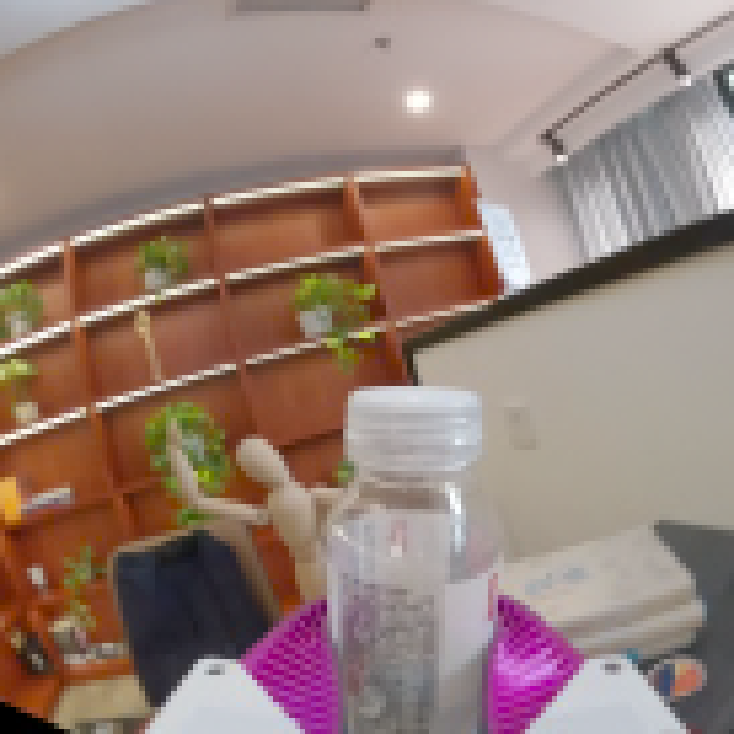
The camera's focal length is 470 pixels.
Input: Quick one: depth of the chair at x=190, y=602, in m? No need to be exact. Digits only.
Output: 0.8
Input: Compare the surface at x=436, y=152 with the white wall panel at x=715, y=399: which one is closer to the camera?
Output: white wall panel at x=715, y=399
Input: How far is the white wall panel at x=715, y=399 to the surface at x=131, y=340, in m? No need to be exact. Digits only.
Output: 2.4
